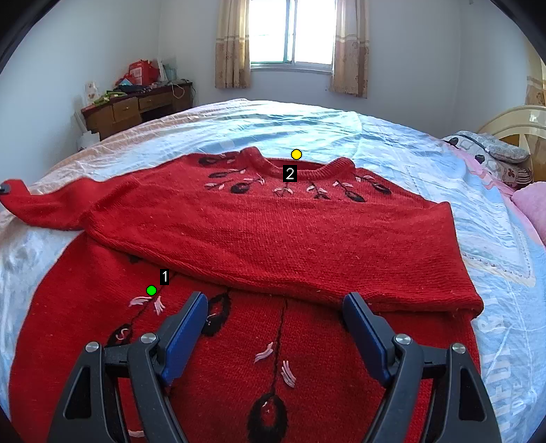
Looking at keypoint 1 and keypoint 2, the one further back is keypoint 2.
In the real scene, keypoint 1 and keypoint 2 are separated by three hundred seven millimetres, point to point.
